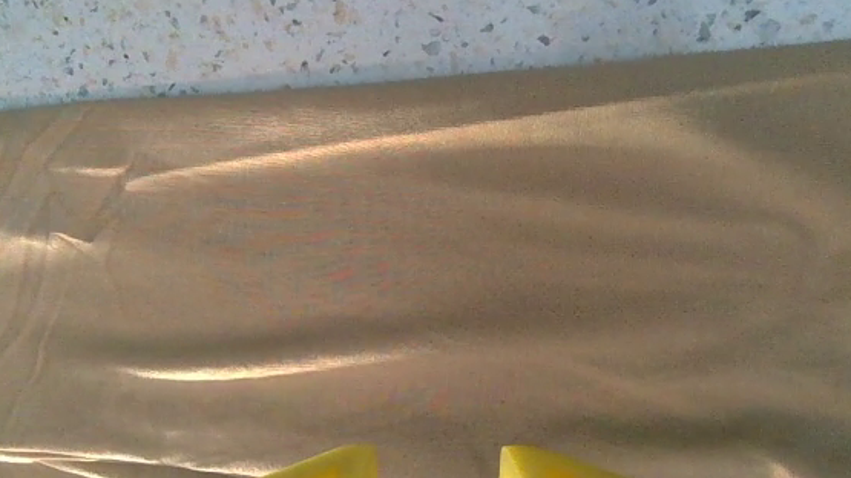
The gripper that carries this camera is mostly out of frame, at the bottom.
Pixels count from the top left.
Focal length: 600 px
The flat tan t-shirt located at (x=442, y=261) sits 8 cm from the gripper's fingertips.
